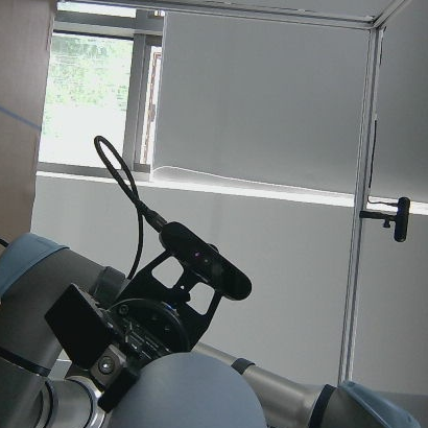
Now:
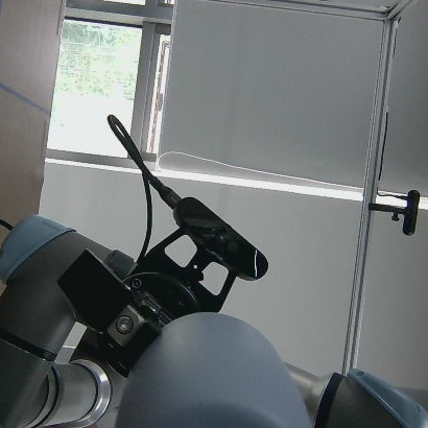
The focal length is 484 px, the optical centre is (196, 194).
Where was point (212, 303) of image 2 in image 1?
[198, 323]
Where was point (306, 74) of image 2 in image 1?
[296, 83]
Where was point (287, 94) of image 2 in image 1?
[278, 103]
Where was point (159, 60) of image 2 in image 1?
[150, 71]
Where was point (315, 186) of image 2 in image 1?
[308, 193]
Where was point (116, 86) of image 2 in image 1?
[109, 97]
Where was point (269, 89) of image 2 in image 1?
[260, 98]
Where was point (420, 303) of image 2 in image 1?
[415, 308]
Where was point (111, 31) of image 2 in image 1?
[102, 44]
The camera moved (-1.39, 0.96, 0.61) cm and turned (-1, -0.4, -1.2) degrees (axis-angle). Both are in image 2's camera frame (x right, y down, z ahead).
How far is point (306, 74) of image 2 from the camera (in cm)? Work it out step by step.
Match in image 1: (296, 83)
Lens distortion: small
With the camera's turn undone = (296, 83) rotated by (1, 0.4, 1.2) degrees = (302, 76)
Shift in x = 302 - 306 = -4 px, too small to triangulate
Estimated depth ~ 246.5 cm
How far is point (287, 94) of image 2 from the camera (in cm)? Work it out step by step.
Match in image 1: (278, 103)
Lens distortion: small
With the camera's turn undone = (278, 103) rotated by (1, 0.4, 1.2) degrees = (284, 96)
Shift in x = 284 - 287 = -3 px, too small to triangulate
Estimated depth ~ 247.4 cm
